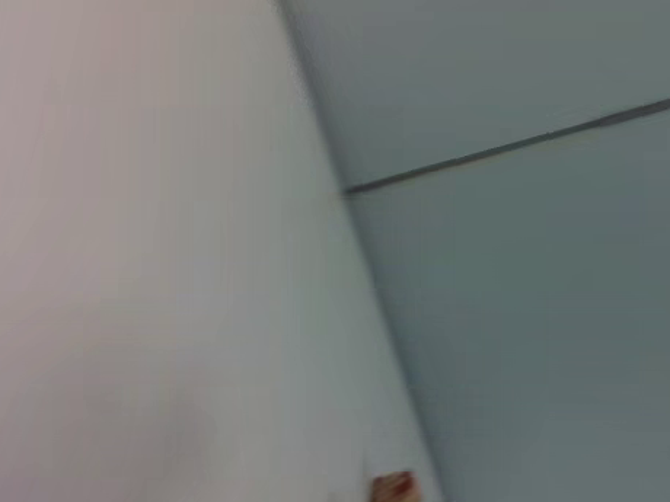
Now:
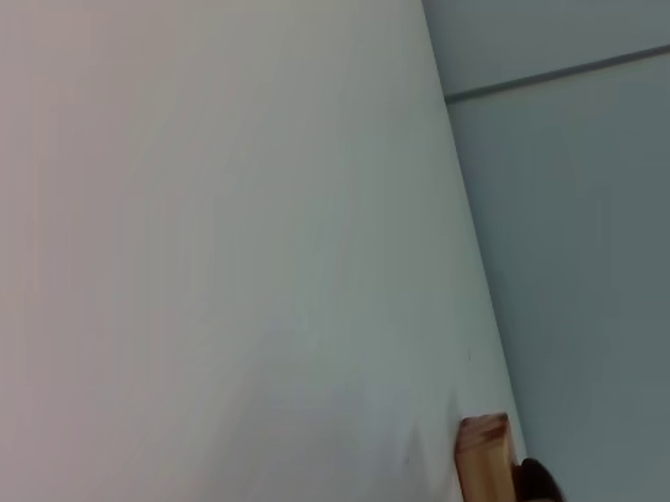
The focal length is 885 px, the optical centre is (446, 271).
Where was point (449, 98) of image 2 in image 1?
[349, 189]
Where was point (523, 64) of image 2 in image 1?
[413, 158]
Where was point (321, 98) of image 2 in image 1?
[242, 242]
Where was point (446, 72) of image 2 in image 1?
[345, 167]
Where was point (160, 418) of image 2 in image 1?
out of view
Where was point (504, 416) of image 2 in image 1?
[408, 473]
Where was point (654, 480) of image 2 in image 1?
out of view
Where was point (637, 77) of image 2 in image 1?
[511, 163]
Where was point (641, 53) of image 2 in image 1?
[513, 143]
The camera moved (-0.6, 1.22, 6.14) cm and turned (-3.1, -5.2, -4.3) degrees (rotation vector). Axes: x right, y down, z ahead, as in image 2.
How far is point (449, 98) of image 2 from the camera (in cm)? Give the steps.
Match in image 1: (349, 189)
Lens distortion: small
With the camera's turn undone = (349, 189) rotated by (3.1, 5.2, 4.3) degrees = (437, 137)
Parallax in y = 137 − 98 = 39 px
Pixels from centre = 137 − 271 = -134 px
Depth = (focal length × move down − pixels from centre × move ahead) / parallax = (885 × 1.22 − (-134) × 6.14) / 39 = (1079.7 − (-822.76)) / 39 = 1902.46 / 39 = 48.8 cm
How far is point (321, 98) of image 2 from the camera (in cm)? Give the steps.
Match in image 1: (242, 242)
Lens distortion: small
With the camera's turn undone = (242, 242) rotated by (3.1, 5.2, 4.3) degrees = (329, 183)
Parallax in y = 183 − 98 = 85 px
Pixels from centre = 183 − 271 = -88 px
Depth = (focal length × move down − pixels from centre × move ahead) / parallax = (885 × 1.22 − (-88) × 6.14) / 85 = (1079.7 − (-540.32)) / 85 = 1620.02 / 85 = 19.1 cm
